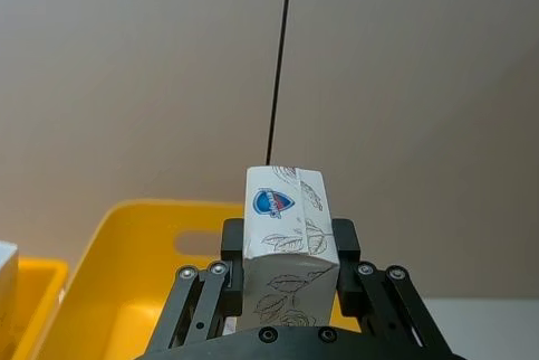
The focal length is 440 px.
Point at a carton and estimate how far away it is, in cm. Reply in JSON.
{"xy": [290, 262], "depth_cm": 15.2}
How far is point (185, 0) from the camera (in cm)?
40.3
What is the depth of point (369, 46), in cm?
43.4
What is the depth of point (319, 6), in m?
0.418
